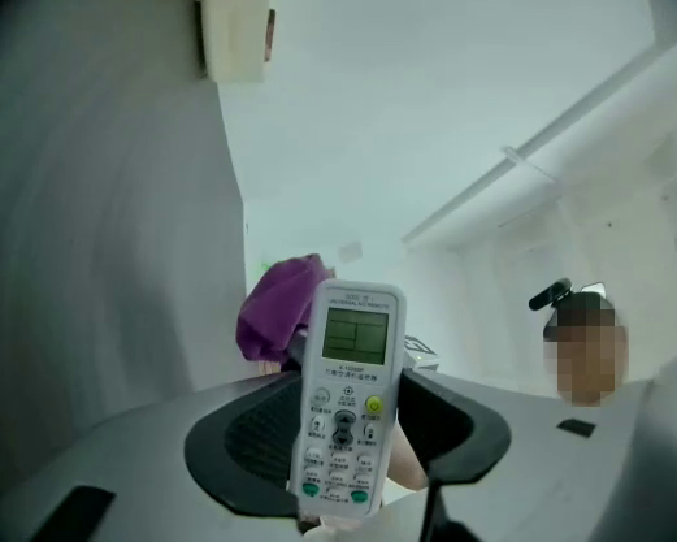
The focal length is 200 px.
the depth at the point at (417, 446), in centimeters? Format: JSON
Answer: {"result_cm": 6.4}
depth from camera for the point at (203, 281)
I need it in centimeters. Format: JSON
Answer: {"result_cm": 33.3}
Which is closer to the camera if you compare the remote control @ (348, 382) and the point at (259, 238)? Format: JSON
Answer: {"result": "remote control @ (348, 382)"}
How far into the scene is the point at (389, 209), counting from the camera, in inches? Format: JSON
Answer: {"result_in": 50.9}
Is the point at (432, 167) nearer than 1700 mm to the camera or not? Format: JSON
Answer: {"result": true}
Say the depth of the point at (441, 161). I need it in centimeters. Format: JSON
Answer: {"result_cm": 85.6}
